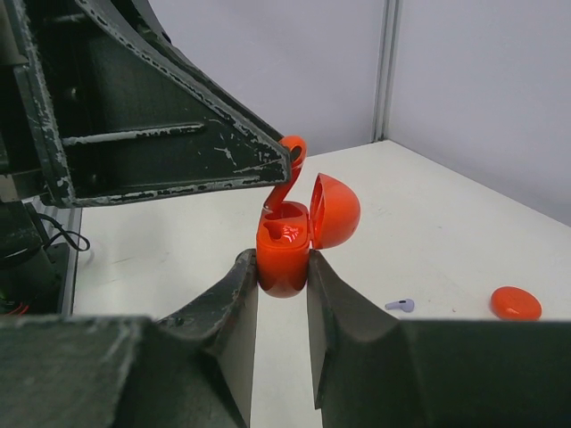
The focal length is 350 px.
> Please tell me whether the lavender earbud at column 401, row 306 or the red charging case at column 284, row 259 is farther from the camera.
lavender earbud
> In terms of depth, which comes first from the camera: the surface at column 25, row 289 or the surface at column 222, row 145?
surface at column 222, row 145
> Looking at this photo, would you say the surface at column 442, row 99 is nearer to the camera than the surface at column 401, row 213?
no
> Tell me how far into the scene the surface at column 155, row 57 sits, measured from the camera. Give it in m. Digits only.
0.116
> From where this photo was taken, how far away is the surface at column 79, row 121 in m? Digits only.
0.121
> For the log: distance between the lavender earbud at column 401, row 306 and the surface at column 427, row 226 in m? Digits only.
0.193
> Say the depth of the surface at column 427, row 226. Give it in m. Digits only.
0.546
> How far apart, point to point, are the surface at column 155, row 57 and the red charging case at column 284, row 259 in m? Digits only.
0.082
